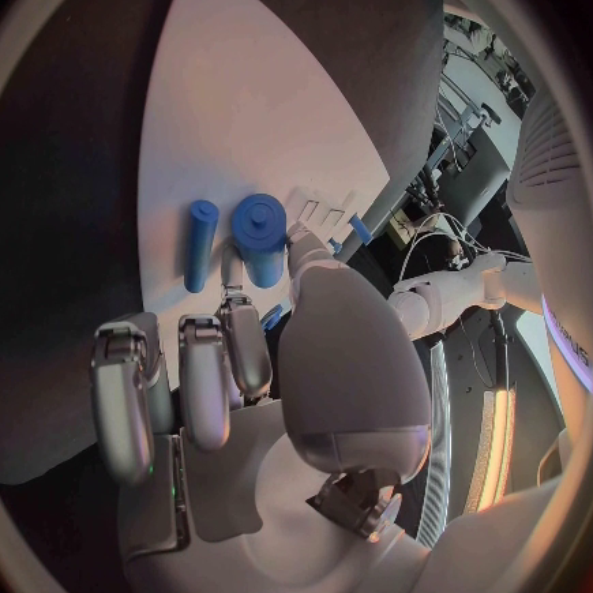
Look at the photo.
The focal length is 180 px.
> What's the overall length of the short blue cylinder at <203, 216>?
4.9 centimeters
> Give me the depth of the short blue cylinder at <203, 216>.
8.0 centimeters
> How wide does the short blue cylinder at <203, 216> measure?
1.3 centimeters
